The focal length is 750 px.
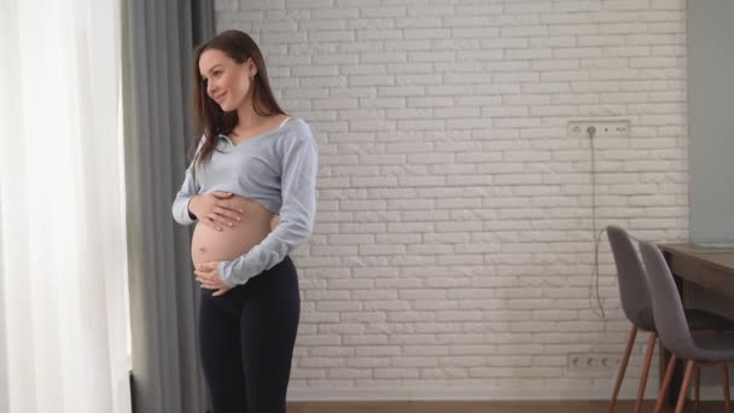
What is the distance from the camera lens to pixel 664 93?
3.69 m

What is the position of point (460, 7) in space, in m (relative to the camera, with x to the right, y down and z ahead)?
(0.47, -0.99, 3.72)

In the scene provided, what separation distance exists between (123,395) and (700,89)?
117 inches

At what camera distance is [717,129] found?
366 cm

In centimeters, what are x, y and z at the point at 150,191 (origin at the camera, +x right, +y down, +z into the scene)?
(-79, -5, 271)

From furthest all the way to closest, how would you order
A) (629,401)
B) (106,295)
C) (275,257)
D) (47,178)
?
(629,401) > (106,295) > (47,178) > (275,257)

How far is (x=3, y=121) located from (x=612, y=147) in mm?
2804

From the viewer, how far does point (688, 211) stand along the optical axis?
370cm

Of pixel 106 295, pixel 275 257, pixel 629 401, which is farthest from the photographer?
pixel 629 401

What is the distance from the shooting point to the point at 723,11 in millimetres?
3639

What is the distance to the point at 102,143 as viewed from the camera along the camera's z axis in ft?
8.20

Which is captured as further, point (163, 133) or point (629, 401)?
point (629, 401)

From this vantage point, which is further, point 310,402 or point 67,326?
point 310,402

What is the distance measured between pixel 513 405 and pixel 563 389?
0.94ft

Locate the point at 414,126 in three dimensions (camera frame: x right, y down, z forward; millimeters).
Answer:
(240, -403, 3744)

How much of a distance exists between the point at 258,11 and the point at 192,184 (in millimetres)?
2002

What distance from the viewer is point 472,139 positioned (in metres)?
3.74

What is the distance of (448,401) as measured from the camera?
3.76 metres

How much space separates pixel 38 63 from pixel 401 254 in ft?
6.92

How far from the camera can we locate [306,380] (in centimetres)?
382

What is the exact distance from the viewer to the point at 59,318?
2.27 meters

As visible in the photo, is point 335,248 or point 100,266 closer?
point 100,266

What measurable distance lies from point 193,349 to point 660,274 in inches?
73.3
